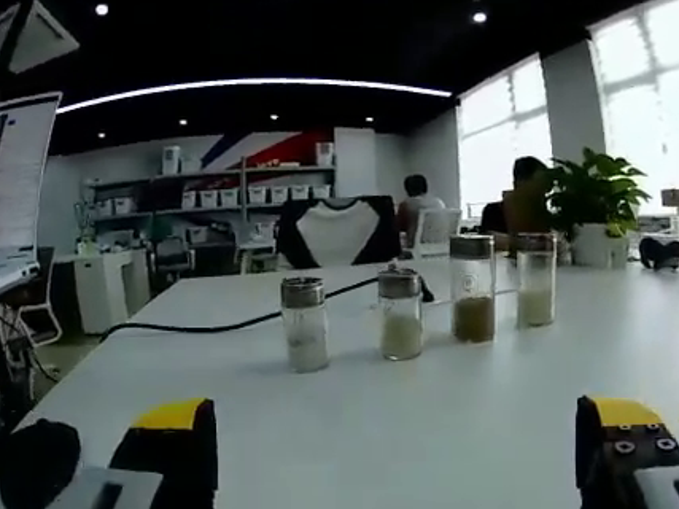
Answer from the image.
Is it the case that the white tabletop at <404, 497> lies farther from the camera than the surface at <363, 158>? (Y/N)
N.
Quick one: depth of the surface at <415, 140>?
Maybe 534.2 cm.
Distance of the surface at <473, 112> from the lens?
380.3 cm or so.
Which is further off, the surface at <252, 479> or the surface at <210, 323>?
That would be the surface at <210, 323>.
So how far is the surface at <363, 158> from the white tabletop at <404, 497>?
Roughly 540.2 cm in a straight line.
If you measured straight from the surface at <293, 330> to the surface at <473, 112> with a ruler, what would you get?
Approximately 434.4 cm.
